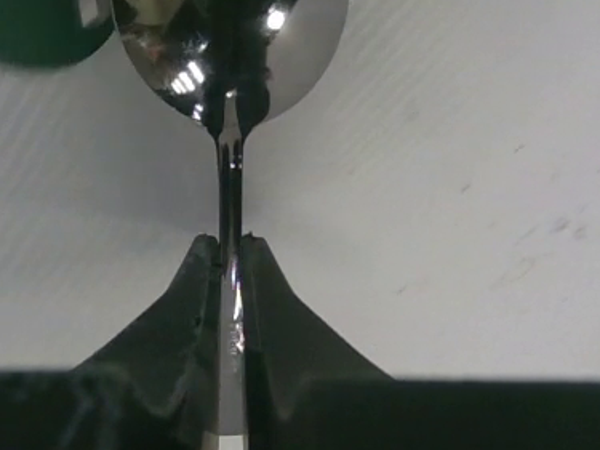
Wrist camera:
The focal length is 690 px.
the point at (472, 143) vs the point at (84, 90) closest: The point at (84, 90)
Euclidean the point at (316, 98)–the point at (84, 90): 1.9 inches
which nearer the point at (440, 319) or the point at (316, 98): The point at (316, 98)
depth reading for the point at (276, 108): 4.5 inches
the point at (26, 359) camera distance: 6.7 inches
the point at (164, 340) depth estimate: 3.5 inches
